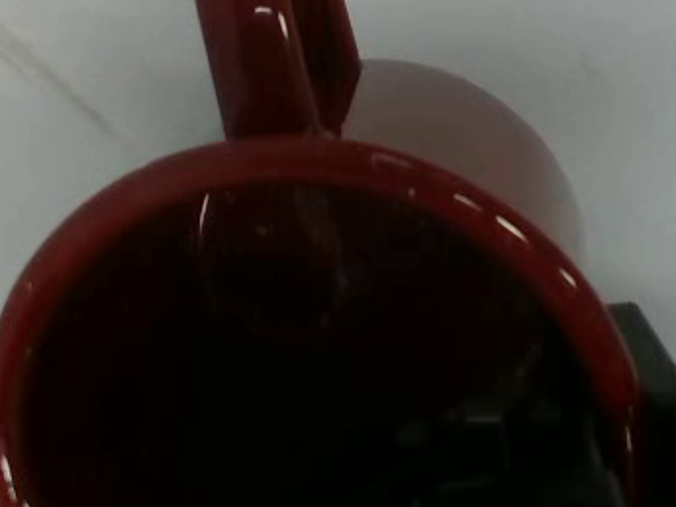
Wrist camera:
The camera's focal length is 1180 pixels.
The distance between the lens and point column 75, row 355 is 0.185 m.
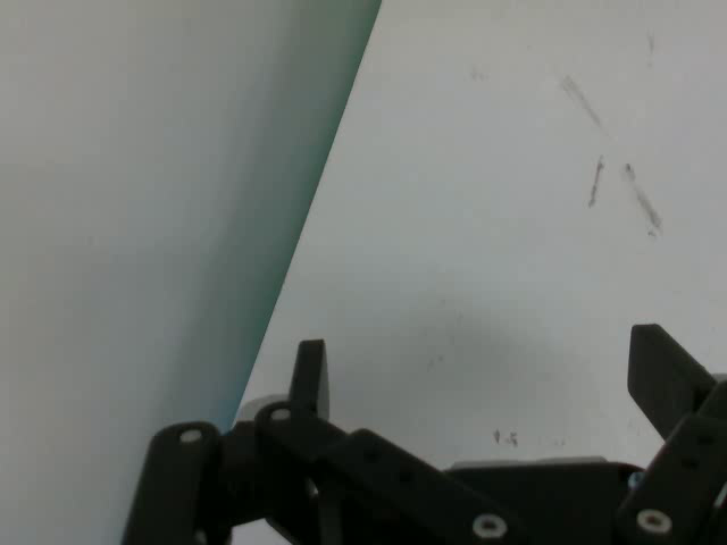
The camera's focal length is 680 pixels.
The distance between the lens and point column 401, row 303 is 0.433 m.
